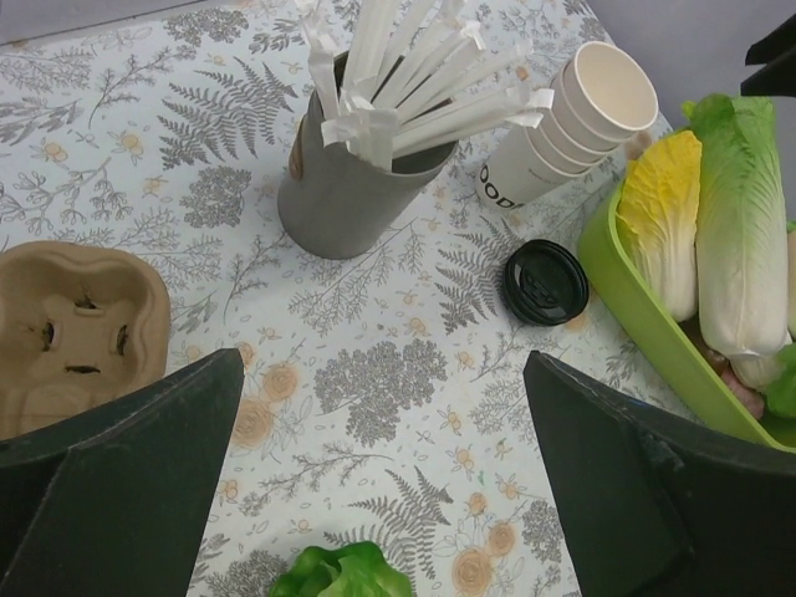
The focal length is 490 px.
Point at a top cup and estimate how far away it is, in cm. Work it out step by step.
Pixel: (610, 90)
Edges: (574, 56), (646, 128)
Apparent span = sqrt((646 - 574)^2 + (128 - 56)^2) = 102 px
Physical span ≈ 8.4 cm
Depth = focal length * physical span / apparent span = 490 * 8.4 / 102 = 40.4 cm
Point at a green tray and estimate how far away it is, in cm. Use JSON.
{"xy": [615, 279], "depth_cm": 52.1}
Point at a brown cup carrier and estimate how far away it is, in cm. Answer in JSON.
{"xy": [83, 310], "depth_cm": 33.7}
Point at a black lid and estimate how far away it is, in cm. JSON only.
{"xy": [545, 286], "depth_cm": 51.8}
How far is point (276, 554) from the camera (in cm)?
37.6
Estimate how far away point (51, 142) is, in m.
0.40
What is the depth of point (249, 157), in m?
0.46
